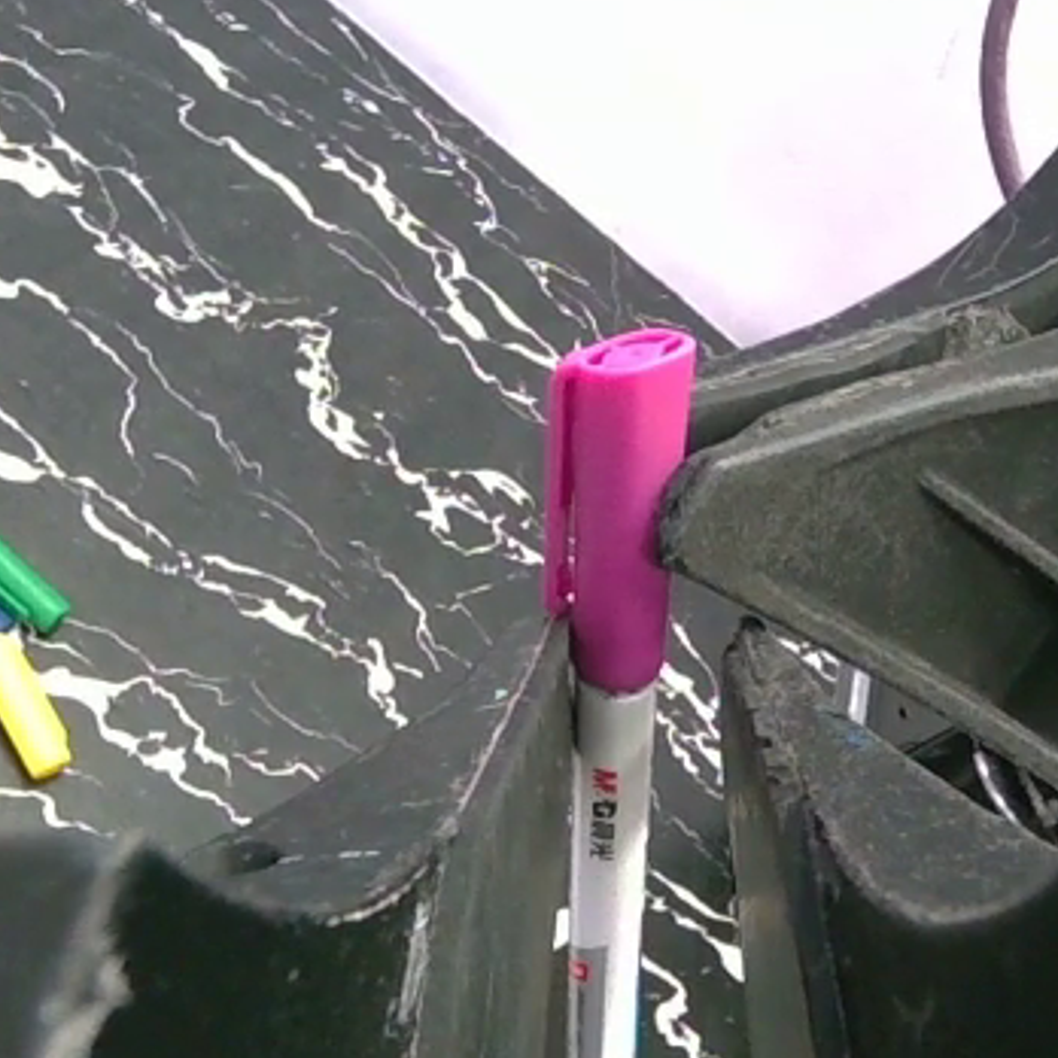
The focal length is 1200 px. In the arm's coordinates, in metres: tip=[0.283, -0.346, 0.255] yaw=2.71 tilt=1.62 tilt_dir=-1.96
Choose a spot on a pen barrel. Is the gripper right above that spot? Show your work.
Pen barrel: pixel (612, 722)
Where the gripper would land: (642, 645)
Gap right in the image ≈ -0.003 m
Gap up in the image ≈ -0.012 m
Image right, in the arm's axes = (cos(yaw), sin(yaw)) = (cos(2.71), sin(2.71)) = (-0.908, 0.418)
Image up, in the arm's axes = (-sin(yaw), cos(yaw)) = (-0.418, -0.908)
Move = gap right · image right + gap up · image up = -0.003 · (-0.908, 0.418) + (-0.012) · (-0.418, -0.908) = (0.008, 0.010) m
Goal = tip + move = (0.283, -0.346) + (0.008, 0.010) = (0.291, -0.336) m
Distance to move = √(0.008² + 0.010²) = 0.013 m
Lined up (within 0.02 m)? 0.013 < 0.02, so yes
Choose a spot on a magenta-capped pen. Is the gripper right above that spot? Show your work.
Magenta-capped pen: pixel (621, 393)
Where the gripper would land: (642, 645)
Gap right in the image ≈ -0.027 m
Gap up in the image ≈ 0.000 m
Image right, in the arm's axes = (cos(yaw), sin(yaw)) = (cos(2.71), sin(2.71)) = (-0.908, 0.418)
Image up, in the arm's axes = (-sin(yaw), cos(yaw)) = (-0.418, -0.908)
Move = gap right · image right + gap up · image up = -0.027 · (-0.908, 0.418) + 0.000 · (-0.418, -0.908) = (0.025, -0.011) m
Goal = tip + move = (0.283, -0.346) + (0.025, -0.011) = (0.308, -0.357) m
Distance to move = √(0.025² + (-0.011)²) = 0.027 m
Lined up (within 0.02 m)? 0.027 ≥ 0.02, so no
